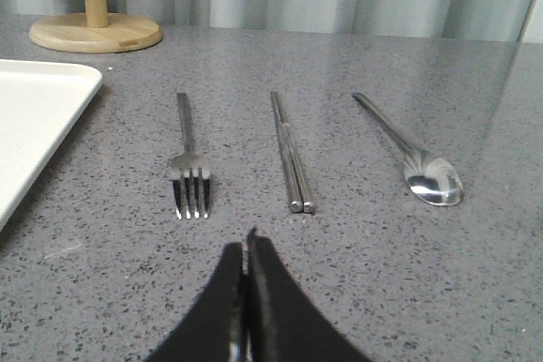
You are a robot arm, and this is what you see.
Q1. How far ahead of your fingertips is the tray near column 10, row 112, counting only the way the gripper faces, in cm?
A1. 24.2 cm.

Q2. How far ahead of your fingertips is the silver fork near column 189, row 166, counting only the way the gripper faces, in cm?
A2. 17.0 cm.

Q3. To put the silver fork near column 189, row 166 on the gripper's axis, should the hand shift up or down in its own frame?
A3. Down.

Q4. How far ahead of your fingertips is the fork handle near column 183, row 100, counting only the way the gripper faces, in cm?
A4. 28.5 cm.

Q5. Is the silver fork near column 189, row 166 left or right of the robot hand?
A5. Left.

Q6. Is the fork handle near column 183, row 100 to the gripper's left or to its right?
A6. Left.

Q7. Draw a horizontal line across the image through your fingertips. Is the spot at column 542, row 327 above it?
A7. No.

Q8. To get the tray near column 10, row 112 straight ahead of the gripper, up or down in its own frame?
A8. Down.

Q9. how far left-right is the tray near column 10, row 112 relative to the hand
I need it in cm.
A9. Left by 17.9 cm.

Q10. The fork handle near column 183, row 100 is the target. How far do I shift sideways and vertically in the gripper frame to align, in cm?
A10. Left by 5.4 cm, down by 2.9 cm.

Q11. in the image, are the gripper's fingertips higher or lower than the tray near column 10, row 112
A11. Lower.

